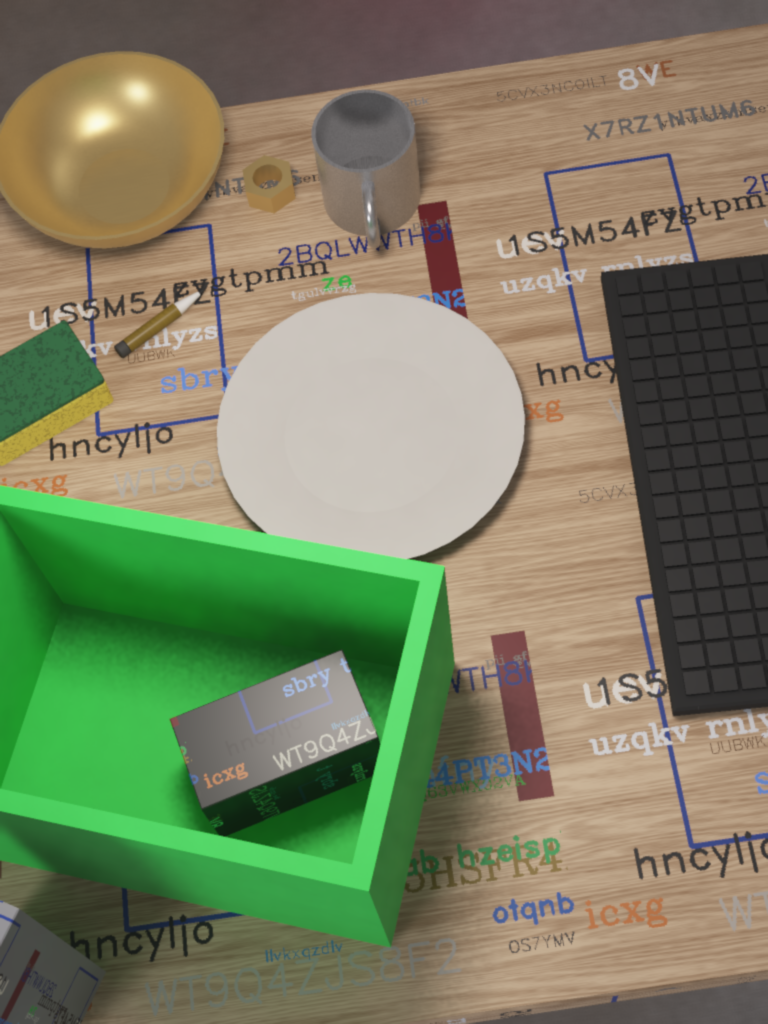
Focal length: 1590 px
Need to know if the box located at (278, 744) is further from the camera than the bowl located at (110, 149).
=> no
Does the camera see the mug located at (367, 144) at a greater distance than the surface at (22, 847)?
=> yes
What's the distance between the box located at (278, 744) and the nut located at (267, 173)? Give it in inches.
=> approximately 20.1 inches
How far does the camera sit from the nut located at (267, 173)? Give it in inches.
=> approximately 51.1 inches
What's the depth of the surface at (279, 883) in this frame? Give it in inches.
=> approximately 36.2 inches
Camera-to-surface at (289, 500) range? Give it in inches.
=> approximately 45.9 inches
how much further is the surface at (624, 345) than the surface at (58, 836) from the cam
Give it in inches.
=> approximately 9.9 inches
